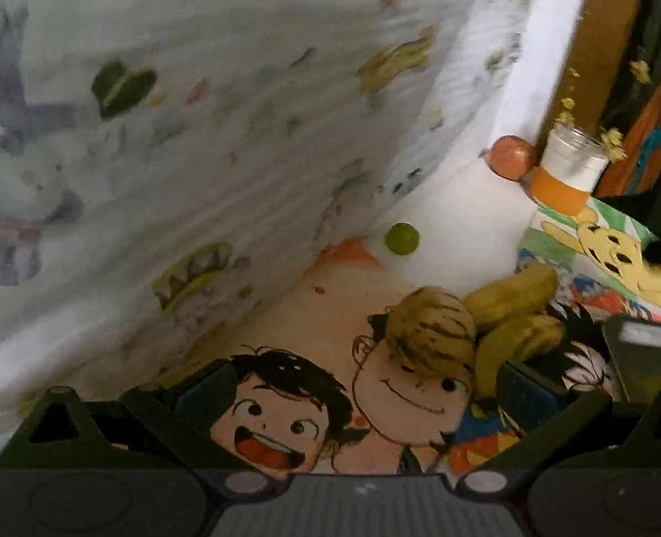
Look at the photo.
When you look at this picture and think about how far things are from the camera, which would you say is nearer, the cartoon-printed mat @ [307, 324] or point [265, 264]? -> point [265, 264]
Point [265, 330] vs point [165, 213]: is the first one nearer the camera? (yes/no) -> No.
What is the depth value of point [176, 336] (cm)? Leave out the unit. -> 15.3
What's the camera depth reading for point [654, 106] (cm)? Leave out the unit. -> 69.6
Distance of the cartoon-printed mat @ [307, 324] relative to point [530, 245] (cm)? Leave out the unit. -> 26.4
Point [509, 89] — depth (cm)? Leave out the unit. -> 52.4
